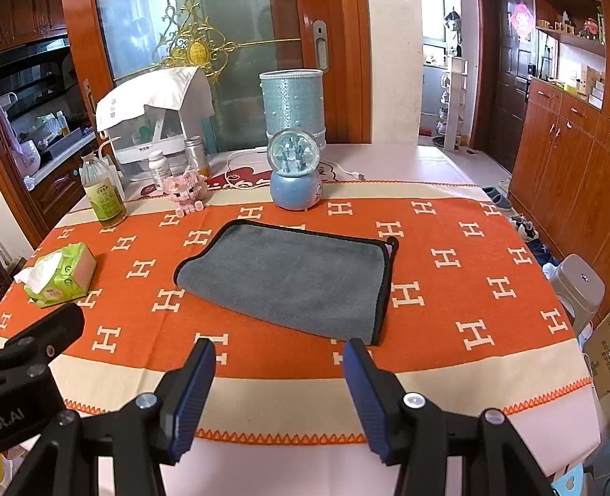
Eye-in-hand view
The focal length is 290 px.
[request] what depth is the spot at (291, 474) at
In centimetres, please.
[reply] 21.8cm.
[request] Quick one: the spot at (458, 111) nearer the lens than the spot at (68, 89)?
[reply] No.
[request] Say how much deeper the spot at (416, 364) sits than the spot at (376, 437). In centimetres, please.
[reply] 23.1cm.
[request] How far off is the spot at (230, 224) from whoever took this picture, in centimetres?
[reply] 49.2cm.
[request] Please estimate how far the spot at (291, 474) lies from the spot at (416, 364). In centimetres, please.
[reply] 18.7cm.
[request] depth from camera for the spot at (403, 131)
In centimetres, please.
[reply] 81.8cm.
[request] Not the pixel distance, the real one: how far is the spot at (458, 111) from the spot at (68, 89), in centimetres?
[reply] 370.9cm.
